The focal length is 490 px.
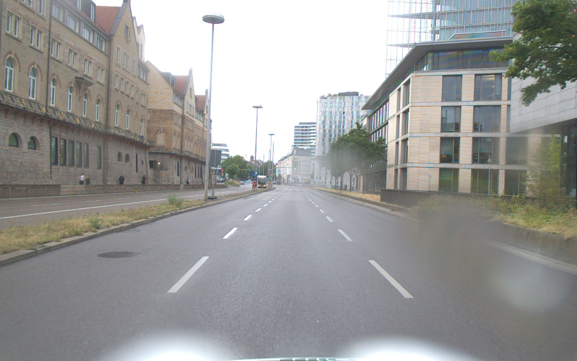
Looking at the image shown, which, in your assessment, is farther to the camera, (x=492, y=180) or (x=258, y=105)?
(x=258, y=105)

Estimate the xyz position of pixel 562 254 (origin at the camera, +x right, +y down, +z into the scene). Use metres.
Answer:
(5.20, 1.42, 9.36)

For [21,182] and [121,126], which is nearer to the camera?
[21,182]

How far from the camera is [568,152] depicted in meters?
27.5

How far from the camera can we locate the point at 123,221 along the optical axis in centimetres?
1511

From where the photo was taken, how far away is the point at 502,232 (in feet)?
39.7

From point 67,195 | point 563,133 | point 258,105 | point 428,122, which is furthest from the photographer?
point 258,105

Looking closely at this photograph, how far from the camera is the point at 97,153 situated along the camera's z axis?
51.3 metres

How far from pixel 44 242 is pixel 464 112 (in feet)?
186

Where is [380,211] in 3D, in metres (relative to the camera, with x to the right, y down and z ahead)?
(4.66, 1.71, 26.06)

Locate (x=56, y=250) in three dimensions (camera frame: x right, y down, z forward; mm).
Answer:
(-4845, 1418, 9915)

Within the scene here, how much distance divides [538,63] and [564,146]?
52.2 feet

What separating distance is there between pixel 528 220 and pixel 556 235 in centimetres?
366

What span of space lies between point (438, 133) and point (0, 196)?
4799 cm

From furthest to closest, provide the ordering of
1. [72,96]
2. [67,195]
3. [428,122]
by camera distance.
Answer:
1. [428,122]
2. [72,96]
3. [67,195]

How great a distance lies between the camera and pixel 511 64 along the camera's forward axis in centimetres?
1643

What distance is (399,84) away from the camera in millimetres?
69114

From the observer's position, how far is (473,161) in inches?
2307

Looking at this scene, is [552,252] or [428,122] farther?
[428,122]

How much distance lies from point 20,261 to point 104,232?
4.06 metres

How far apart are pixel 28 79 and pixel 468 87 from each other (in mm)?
47315

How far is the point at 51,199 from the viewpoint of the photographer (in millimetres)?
33300

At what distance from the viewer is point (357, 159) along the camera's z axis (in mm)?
65716
